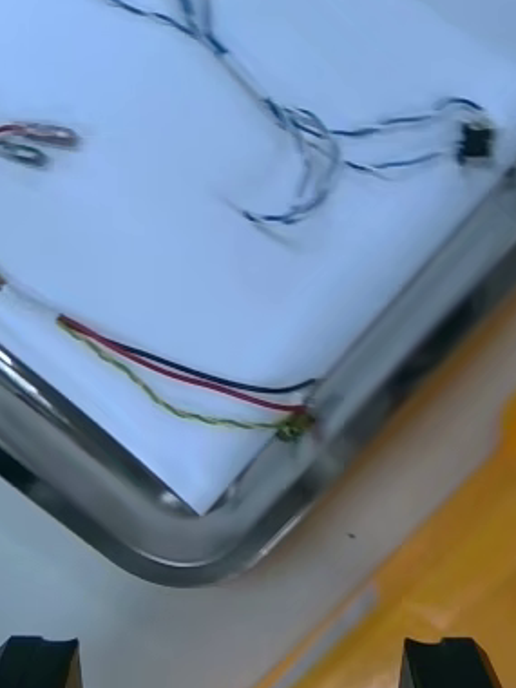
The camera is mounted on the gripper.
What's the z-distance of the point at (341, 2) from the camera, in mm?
About 220 millimeters from the camera.
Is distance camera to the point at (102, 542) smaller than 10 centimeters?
No.
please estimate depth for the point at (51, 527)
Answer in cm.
Approximately 30 centimeters.
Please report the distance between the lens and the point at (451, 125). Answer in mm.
It's about 225 millimeters away.
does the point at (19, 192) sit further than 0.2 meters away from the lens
Yes.
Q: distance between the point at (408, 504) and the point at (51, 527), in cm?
Roughly 15 centimeters in a straight line.
